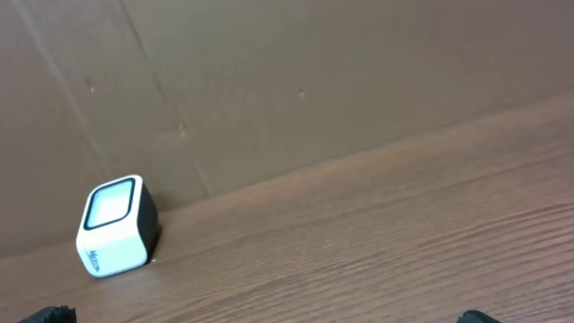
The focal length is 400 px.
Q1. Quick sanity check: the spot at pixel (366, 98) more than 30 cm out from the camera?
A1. yes

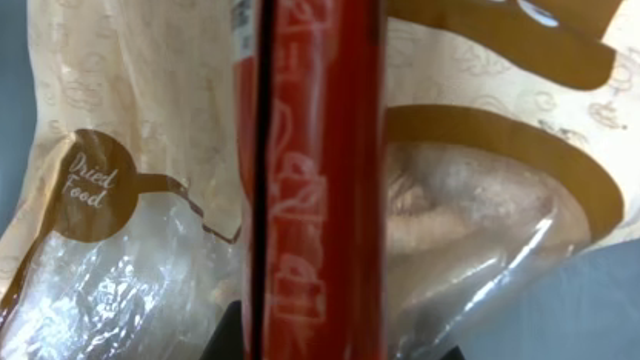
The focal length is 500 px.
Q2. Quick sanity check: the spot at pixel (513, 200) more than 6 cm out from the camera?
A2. yes

